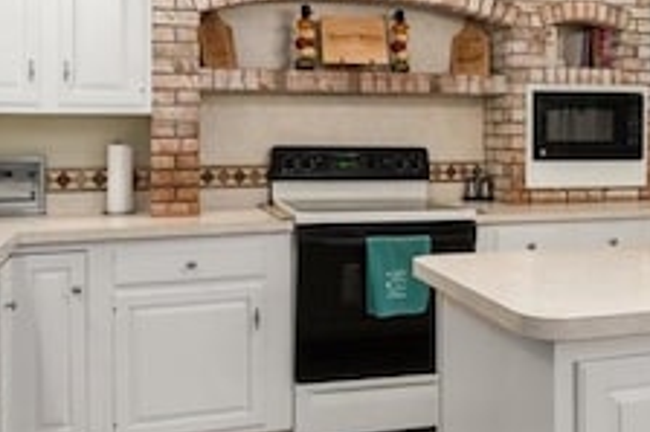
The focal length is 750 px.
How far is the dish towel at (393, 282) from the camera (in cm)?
306.6
